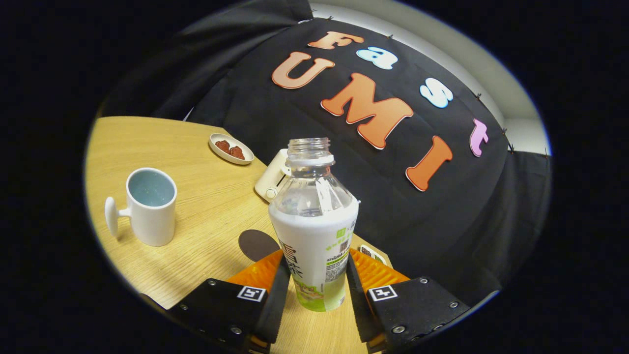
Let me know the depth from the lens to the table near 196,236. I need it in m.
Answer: 0.201 metres
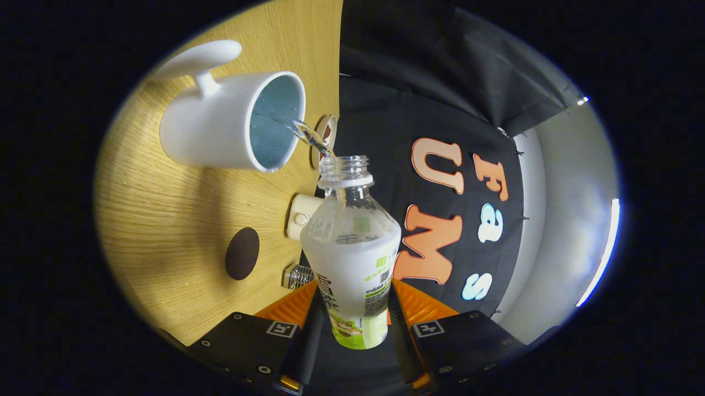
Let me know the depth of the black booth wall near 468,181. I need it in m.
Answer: 0.805 metres
